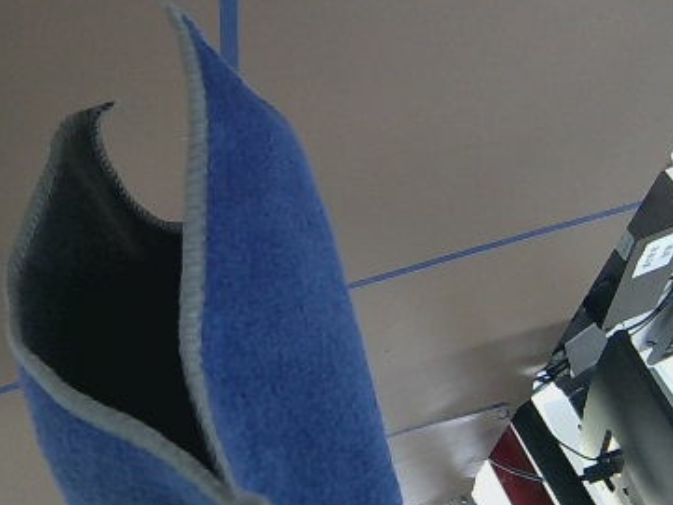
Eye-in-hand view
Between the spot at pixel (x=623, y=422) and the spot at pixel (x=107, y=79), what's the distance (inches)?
33.0 inches.
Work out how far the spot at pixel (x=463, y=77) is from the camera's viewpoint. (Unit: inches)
23.0 inches.
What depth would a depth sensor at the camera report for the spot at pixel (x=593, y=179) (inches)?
30.4 inches.
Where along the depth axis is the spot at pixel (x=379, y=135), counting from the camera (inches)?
23.5 inches.
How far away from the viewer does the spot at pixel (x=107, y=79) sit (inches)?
18.0 inches.
